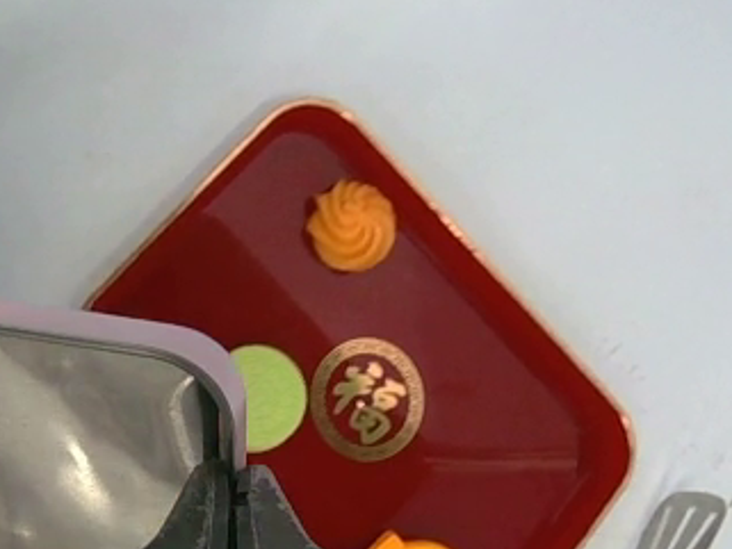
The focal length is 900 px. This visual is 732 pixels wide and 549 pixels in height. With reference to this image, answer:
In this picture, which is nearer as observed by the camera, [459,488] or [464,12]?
[459,488]

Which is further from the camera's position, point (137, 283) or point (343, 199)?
point (343, 199)

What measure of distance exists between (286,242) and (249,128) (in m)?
0.05

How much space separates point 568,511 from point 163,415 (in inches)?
12.86

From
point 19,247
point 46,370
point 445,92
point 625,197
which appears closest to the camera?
point 46,370

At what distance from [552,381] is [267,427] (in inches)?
5.86

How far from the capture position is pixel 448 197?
44.1 centimetres

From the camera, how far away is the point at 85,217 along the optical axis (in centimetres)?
36.7

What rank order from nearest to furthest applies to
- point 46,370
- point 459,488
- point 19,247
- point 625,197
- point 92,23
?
1. point 46,370
2. point 19,247
3. point 92,23
4. point 459,488
5. point 625,197

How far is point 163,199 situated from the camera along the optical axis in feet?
1.25

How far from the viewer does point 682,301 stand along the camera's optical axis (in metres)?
0.49

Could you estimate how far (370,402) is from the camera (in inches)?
15.90

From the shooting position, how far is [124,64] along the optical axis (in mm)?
386

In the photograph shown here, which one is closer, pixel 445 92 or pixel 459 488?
pixel 459 488

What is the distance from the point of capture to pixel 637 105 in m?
0.50

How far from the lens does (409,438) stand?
409 millimetres

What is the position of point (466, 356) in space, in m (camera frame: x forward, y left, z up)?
(0.428, -0.046, -0.039)

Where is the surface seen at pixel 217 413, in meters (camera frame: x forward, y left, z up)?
(0.142, 0.024, -0.023)

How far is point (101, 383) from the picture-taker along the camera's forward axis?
150mm

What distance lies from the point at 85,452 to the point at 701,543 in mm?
394

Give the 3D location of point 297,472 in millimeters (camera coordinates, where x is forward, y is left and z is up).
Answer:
(383, 30, -87)

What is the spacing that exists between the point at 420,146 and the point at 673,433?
0.645 feet

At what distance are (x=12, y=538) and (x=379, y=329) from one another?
0.26 metres
